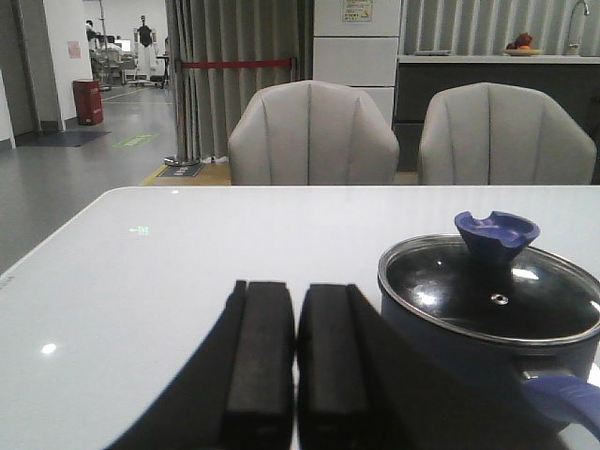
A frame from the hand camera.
<question>quick check: pixel <578, 150> or pixel <343, 204> closer to cam?</question>
<answer>pixel <343, 204></answer>
<question>Pixel <343, 204> and pixel <578, 150>: distance?</question>
<answer>around 82.4 cm</answer>
<question>Pixel <230, 254> is how far from the camera?</question>
<answer>around 62.0 cm</answer>
<question>How far back from the lens is pixel <445, 342>?</question>
<answer>around 30.8 cm</answer>
<question>From the camera's point of view, is pixel <557, 342> more than 50 cm away? Answer yes or no.</question>
<answer>no</answer>
<question>In this picture, how far from the camera is pixel <261, 383>?</question>
<answer>around 7.8 cm</answer>
<question>How far apart, point to point, are pixel <230, 254> and pixel <427, 159>?</question>
<answer>around 80.5 cm</answer>
<question>the depth at pixel <427, 159>?</question>
<answer>around 126.6 cm</answer>
